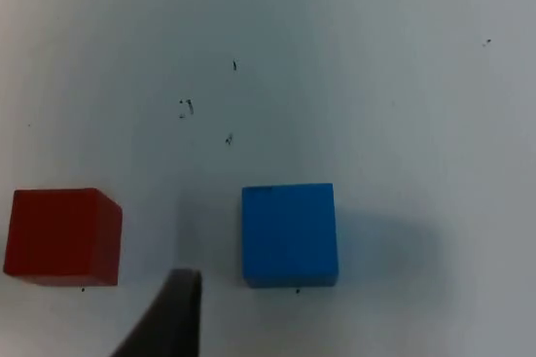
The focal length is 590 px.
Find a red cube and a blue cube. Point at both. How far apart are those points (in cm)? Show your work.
Red cube: at (65, 234), depth ≈ 33.4 cm
Blue cube: at (288, 232), depth ≈ 31.8 cm
Offset across the image ≈ 12.3 cm
Depth offset = 33.4 - 31.8 = 1.6 cm
Straight-line distance = √(offset across the image² + depth offset²) = √(12.3² + 1.6²) = 12.4 cm
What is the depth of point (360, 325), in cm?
34.5
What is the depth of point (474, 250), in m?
0.351
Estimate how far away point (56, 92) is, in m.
0.427
